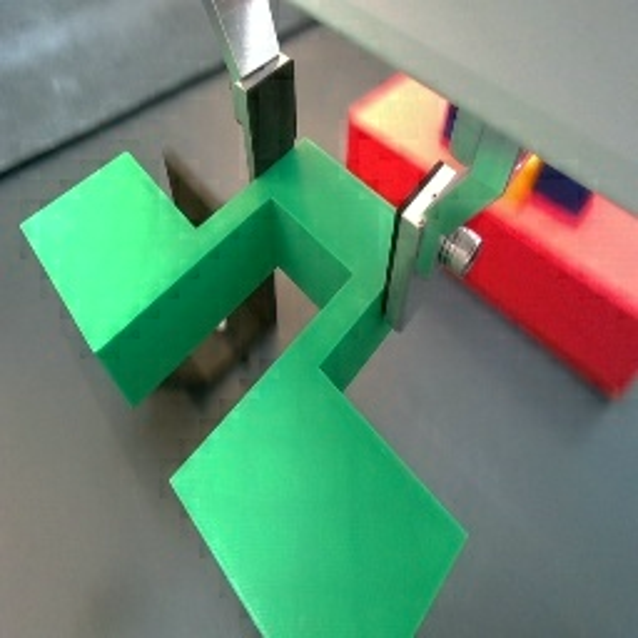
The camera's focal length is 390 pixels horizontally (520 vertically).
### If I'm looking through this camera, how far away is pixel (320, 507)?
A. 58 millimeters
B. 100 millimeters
B

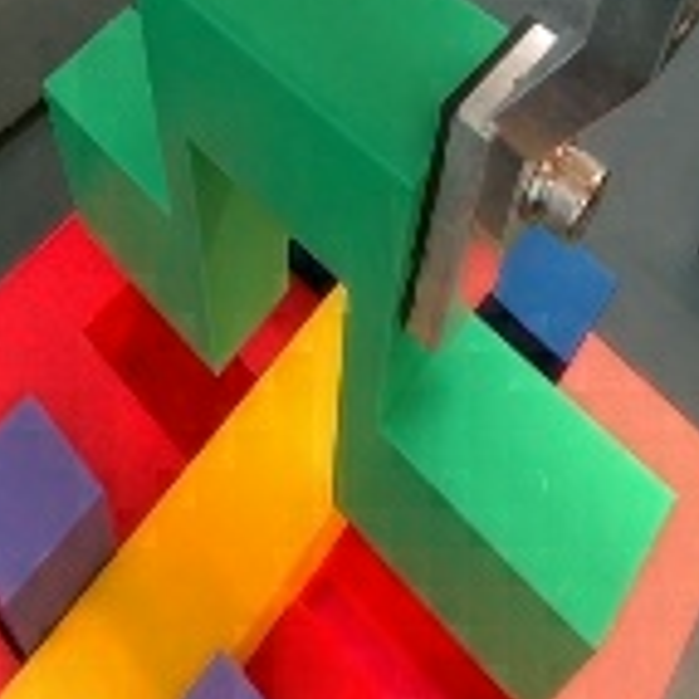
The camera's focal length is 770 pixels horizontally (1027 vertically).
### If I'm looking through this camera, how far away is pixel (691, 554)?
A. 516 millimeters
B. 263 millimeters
B

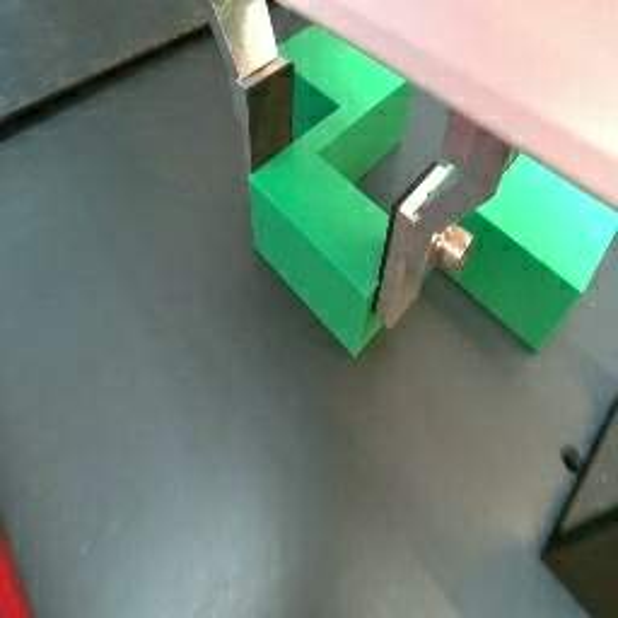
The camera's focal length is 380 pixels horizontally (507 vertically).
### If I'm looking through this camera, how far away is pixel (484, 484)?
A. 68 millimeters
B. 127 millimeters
B

